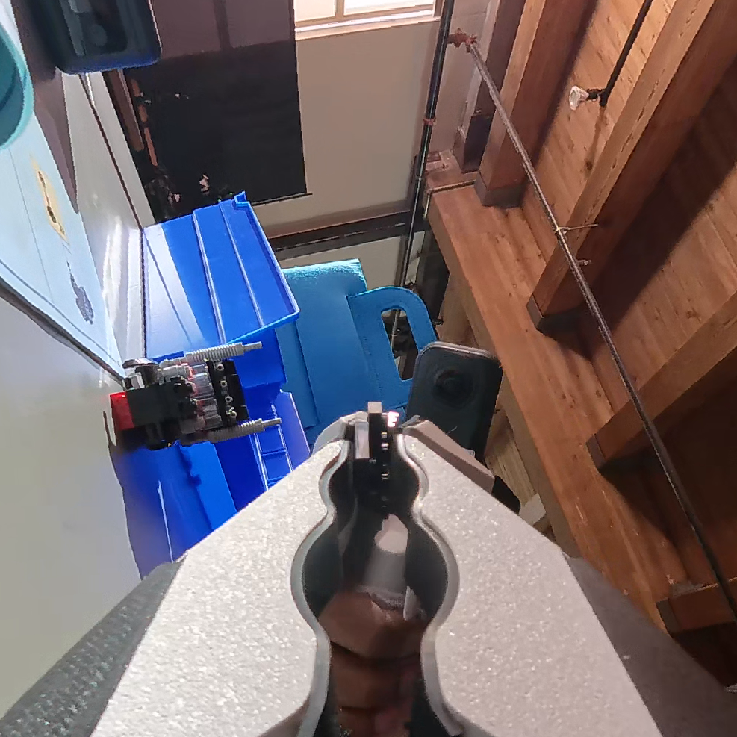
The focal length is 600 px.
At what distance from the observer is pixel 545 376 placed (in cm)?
459.8

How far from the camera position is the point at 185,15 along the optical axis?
401.1 cm

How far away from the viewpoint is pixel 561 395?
4527 millimetres

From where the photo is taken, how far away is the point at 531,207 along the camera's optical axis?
525.3cm

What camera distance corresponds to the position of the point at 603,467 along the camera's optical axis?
4.23 meters

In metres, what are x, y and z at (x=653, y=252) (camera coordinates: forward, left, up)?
(3.837, -1.722, 0.627)

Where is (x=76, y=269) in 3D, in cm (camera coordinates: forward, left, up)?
(27.1, 12.1, 3.6)

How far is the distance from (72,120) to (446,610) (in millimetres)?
396

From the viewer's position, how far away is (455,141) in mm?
5564

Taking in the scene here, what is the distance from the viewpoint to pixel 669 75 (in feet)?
10.41

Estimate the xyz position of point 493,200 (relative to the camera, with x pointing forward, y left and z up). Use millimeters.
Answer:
(5364, -1039, 1263)

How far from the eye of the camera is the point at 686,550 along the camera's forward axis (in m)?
3.84

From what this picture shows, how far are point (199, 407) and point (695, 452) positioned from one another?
394.2 centimetres

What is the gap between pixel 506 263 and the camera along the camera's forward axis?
201.28 inches
